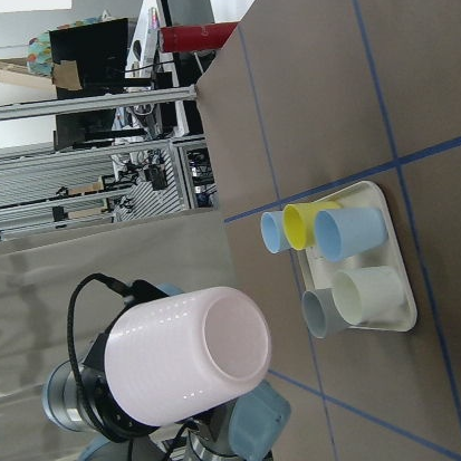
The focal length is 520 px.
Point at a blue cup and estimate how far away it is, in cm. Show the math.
Pixel: (348, 231)
Edge pixels: (316, 240), (382, 218)
Span in the image = √((382 − 316)² + (240 − 218)²) = 70 px
Real span ≈ 10.7 cm
Distance = focal length × real span ÷ span in the image = 520 × 10.7 ÷ 70 = 79.5 cm
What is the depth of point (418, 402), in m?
0.788
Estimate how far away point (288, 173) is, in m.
1.127
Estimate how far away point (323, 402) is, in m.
1.140
